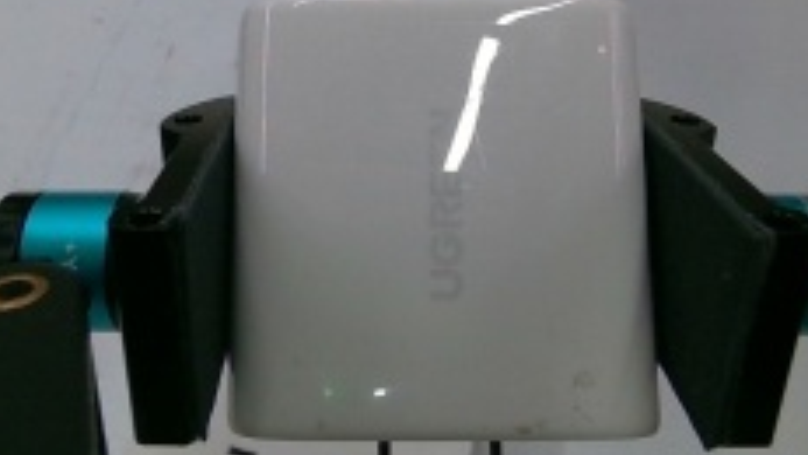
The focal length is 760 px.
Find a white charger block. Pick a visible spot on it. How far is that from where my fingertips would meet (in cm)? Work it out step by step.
Where the fingertips would meet: pixel (425, 197), depth: about 11.4 cm
White charger block: pixel (445, 320), depth: about 7.4 cm
Ahead = object depth - fingertip depth = 7.4 - 11.4 = -4.0 cm
Right of the fingertips: about -0.1 cm
Down from the fingertips: about 0.9 cm
Distance = sqrt(ahead^2 + right^2 + down^2) = sqrt((-4.0)^2 + (-0.1)^2 + 0.9^2) = 4.1 cm
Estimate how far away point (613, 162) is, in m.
0.077
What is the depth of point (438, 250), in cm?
7.5
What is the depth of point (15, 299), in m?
0.065
